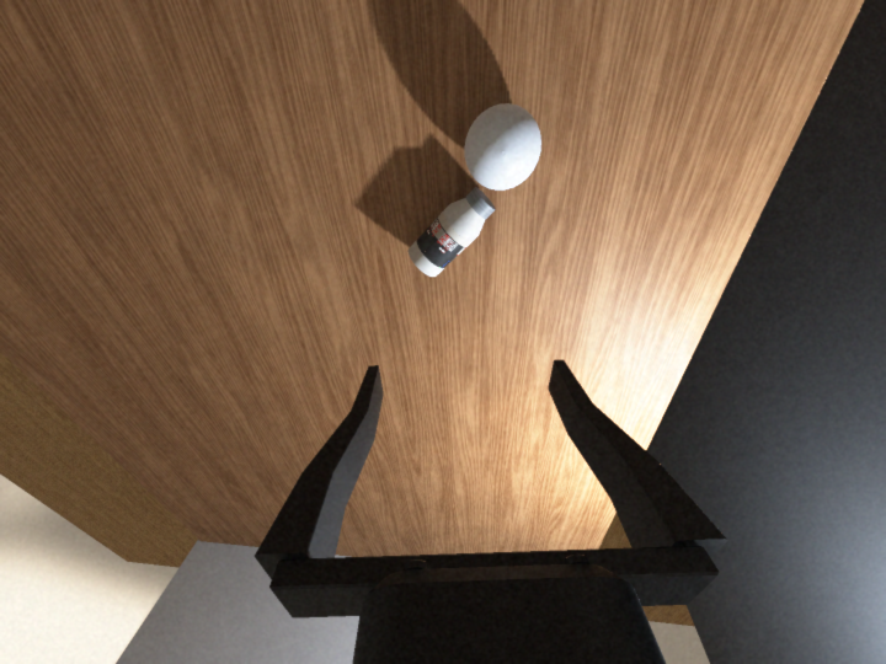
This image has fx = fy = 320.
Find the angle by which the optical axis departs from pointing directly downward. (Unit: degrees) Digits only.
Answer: 35
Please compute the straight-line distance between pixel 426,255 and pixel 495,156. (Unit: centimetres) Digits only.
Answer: 12
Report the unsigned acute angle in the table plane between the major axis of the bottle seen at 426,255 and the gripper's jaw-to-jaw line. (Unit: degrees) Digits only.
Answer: 46
